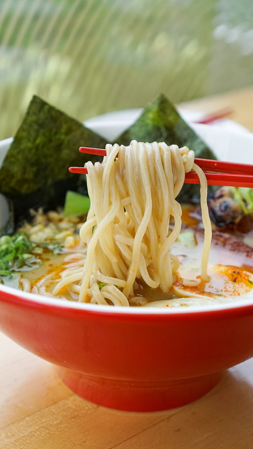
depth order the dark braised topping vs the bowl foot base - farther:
The dark braised topping
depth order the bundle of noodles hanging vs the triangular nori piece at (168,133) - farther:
The triangular nori piece
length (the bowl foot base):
81 millimeters
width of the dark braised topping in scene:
28 millimeters
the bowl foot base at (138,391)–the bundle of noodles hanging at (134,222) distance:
97 millimeters
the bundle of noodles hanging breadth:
73 millimeters
